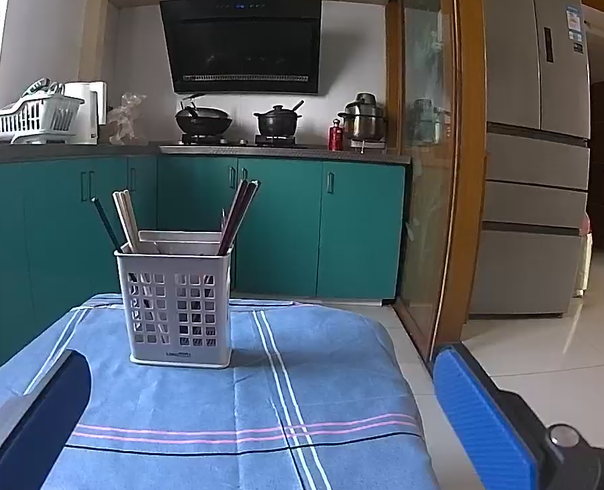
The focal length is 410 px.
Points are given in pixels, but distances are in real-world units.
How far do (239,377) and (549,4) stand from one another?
2.384 metres

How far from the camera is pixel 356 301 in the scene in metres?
2.215

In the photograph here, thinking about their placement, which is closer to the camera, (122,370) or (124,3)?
(122,370)

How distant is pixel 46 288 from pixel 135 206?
77.7 centimetres

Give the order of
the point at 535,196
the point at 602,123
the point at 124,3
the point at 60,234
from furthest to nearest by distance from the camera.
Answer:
the point at 602,123 → the point at 124,3 → the point at 535,196 → the point at 60,234

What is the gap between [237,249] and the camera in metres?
2.134

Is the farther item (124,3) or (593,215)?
(593,215)

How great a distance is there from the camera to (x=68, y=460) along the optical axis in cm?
30.7

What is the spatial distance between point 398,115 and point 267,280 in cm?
124.6

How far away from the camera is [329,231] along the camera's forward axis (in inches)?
83.46

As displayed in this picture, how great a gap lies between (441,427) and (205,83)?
2.224 metres

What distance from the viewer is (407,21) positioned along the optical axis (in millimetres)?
2050

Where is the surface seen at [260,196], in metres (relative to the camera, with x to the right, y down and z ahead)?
(-0.210, -0.244, 2.073)

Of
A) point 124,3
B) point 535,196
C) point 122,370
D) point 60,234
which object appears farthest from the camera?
point 124,3

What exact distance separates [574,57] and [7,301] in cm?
271.7

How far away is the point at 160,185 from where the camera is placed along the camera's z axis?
80.79 inches

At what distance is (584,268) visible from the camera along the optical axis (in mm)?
2345

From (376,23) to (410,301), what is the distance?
1.757 m

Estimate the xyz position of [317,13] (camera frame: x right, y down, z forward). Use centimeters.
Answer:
(10.5, -126.0, 201.2)

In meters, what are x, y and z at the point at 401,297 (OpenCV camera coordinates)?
(0.523, 0.273, 2.116)

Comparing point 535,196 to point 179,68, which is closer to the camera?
point 535,196

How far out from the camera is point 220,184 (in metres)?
2.057

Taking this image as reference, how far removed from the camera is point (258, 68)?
90.69 inches
